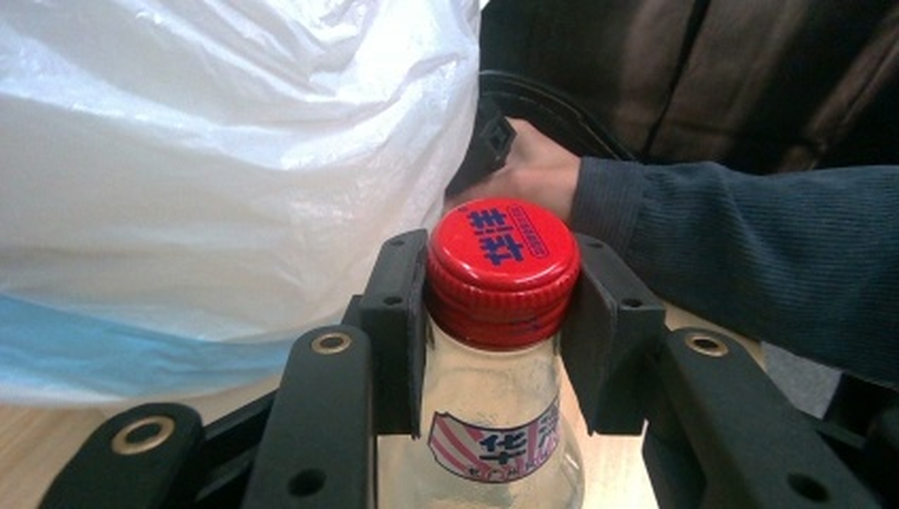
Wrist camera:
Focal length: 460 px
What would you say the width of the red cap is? 2.7cm
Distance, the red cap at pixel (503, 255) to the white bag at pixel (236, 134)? 8.1cm
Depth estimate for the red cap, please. 8.8cm
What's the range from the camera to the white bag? 12.1cm
